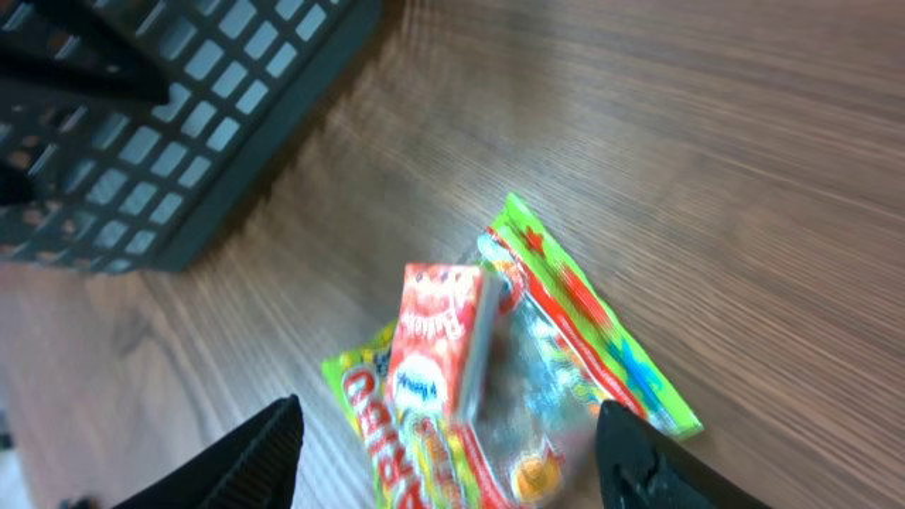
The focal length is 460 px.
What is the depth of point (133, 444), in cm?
36.4
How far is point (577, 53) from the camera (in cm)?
30.3
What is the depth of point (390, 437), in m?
0.245
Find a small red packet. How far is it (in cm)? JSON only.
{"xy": [450, 291], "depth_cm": 22.2}
